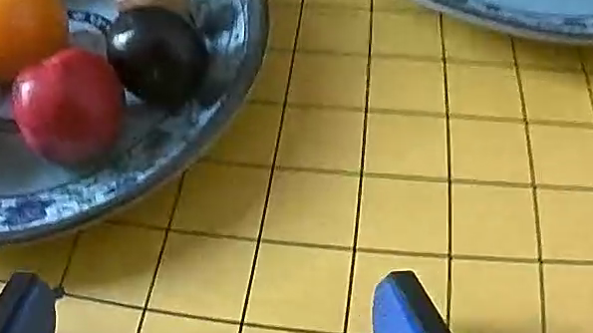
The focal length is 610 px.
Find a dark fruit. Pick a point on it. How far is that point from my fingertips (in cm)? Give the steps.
Where the fingertips would meet: at (222, 290), depth ≈ 12.9 cm
Dark fruit: at (156, 54), depth ≈ 16.2 cm
Forward = object depth - fingertip depth = 16.2 - 12.9 = 3.3 cm
Right of the fingertips ≈ -1.7 cm
Down from the fingertips ≈ -5.4 cm
Distance = √(forward² + right² + down²) = √(3.3² + (-1.7)² + (-5.4)²) = 6.6 cm
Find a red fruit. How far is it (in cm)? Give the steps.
Pixel: (68, 104)
Edges: (45, 59), (95, 158)
Span in the image = √((95 - 45)² + (158 - 59)²) = 111 px
Actual span ≈ 2.8 cm
Depth = focal length × actual span / span in the image = 610 × 2.8 / 111 = 15.4 cm
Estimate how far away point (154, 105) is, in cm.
17.5
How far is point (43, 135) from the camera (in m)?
0.15
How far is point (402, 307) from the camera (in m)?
0.10
